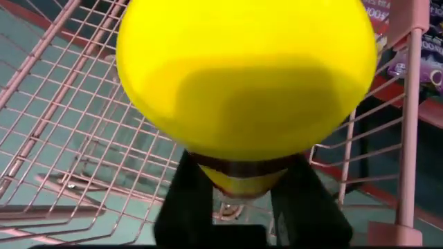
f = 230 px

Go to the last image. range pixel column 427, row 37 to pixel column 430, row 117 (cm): 15.7
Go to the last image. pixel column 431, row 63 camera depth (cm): 41.3
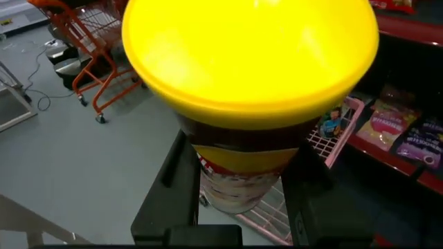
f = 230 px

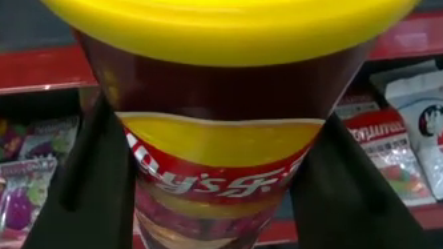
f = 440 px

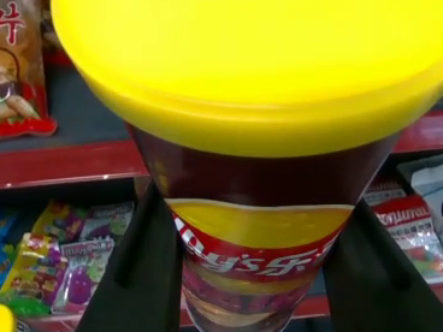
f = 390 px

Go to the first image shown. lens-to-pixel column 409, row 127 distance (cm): 14.6
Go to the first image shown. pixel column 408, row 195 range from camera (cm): 13.7
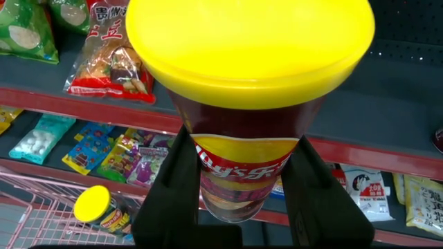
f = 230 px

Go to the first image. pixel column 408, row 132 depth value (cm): 14.5
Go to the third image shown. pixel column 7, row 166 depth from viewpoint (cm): 75.0
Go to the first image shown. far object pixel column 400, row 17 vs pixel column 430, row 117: pixel column 430, row 117
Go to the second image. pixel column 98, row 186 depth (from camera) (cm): 142.1
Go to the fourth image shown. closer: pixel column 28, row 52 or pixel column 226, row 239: pixel column 226, row 239
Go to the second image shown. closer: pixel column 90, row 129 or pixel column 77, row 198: pixel column 77, row 198
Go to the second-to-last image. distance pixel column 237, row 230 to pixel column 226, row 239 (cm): 0.5
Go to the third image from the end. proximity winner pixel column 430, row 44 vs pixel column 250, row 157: pixel column 250, row 157
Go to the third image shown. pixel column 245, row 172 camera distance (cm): 7.9
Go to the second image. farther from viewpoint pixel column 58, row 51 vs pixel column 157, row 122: pixel column 58, row 51
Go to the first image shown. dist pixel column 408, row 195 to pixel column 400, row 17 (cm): 14.4
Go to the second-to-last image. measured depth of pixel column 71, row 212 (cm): 86.9
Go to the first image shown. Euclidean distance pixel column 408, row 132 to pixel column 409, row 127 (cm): 0.4
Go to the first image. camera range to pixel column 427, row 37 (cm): 43.8
